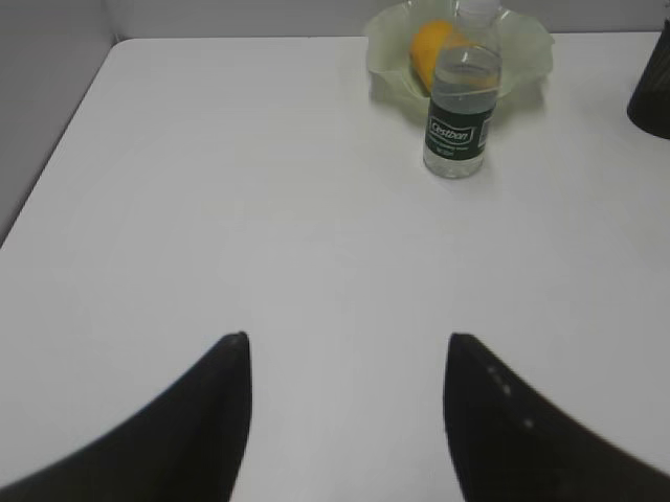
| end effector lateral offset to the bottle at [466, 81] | right by 104 mm |
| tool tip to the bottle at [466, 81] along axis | 345 mm |
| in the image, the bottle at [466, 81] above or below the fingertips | above |
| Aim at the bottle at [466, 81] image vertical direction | up |
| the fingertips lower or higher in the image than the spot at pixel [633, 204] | lower |
